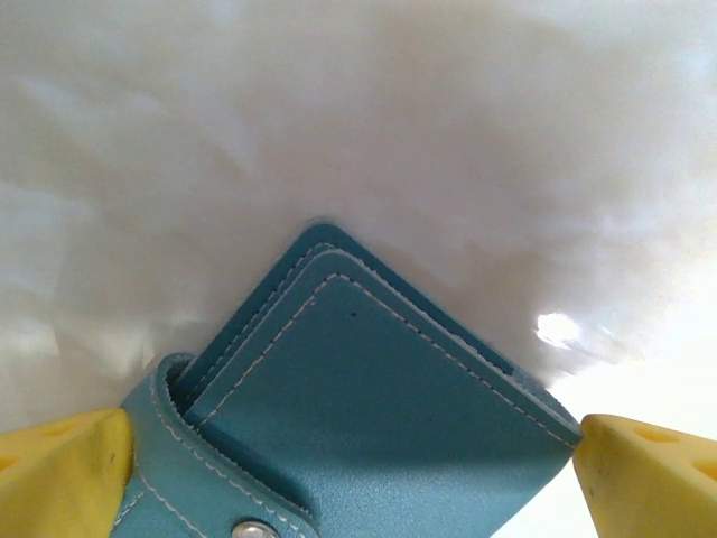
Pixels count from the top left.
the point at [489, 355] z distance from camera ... 0.099 m
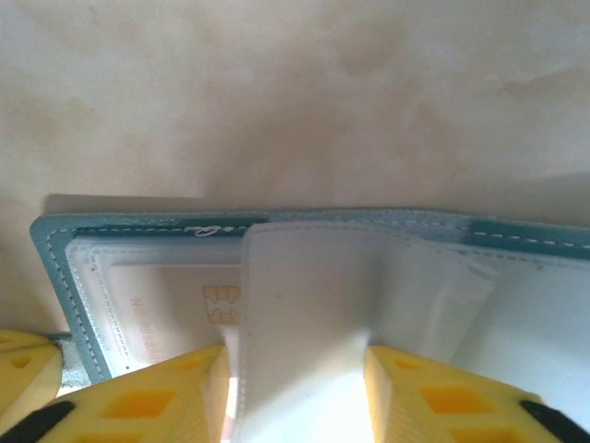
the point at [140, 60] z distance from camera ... 0.071 m
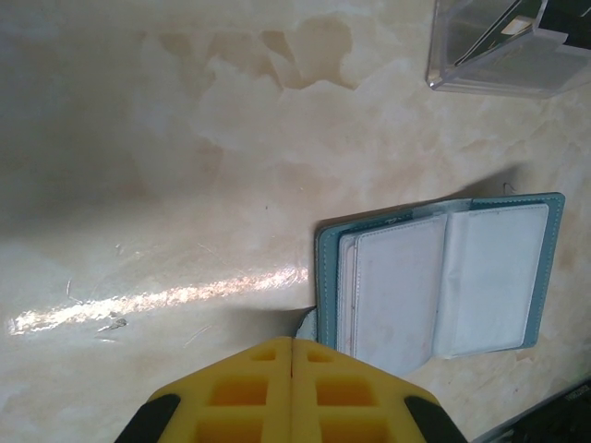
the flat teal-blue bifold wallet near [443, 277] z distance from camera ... 0.207 m
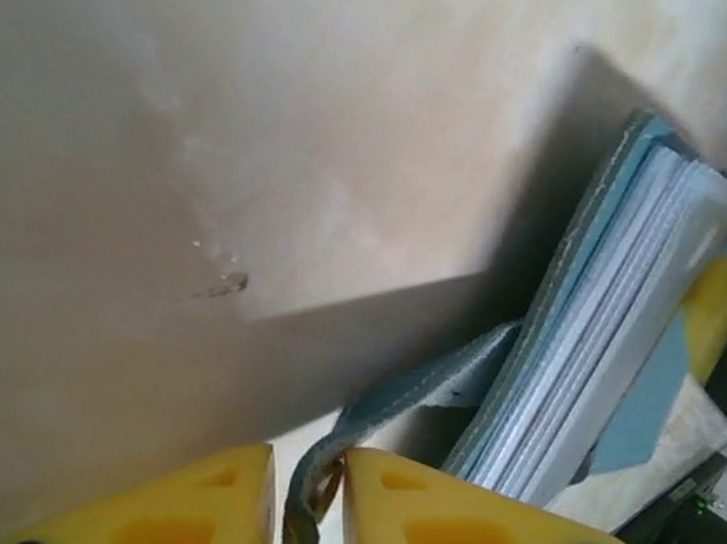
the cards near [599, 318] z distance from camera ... 0.136 m
